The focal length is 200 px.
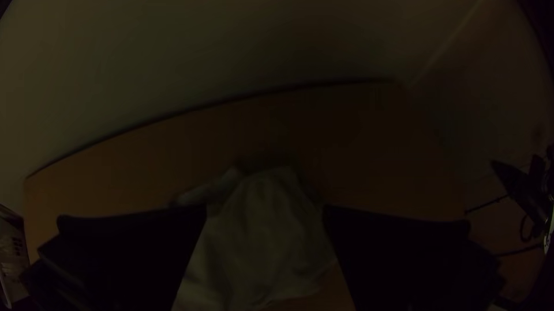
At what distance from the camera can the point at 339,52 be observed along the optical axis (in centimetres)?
40.9

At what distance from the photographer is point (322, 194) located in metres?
0.34

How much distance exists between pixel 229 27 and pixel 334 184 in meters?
0.33

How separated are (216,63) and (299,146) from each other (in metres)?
0.22

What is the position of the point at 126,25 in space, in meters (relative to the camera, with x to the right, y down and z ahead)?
(-0.188, -0.181, 0.176)

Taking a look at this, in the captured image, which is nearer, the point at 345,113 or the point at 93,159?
the point at 93,159

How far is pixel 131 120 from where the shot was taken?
337 mm

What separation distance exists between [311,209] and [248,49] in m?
0.30

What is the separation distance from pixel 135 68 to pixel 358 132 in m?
0.46

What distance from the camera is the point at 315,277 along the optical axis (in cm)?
27.6

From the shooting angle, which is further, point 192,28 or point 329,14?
point 329,14

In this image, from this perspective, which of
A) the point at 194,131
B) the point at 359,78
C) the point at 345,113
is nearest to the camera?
the point at 194,131

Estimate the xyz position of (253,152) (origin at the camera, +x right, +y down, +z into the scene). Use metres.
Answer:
(-0.020, -0.010, 0.348)

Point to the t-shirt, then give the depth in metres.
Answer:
(260,248), 0.280 metres

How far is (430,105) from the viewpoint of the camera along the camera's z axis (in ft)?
2.70

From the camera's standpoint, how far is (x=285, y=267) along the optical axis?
277 mm

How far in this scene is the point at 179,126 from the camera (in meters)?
0.34

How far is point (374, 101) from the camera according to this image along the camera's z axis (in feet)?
1.55
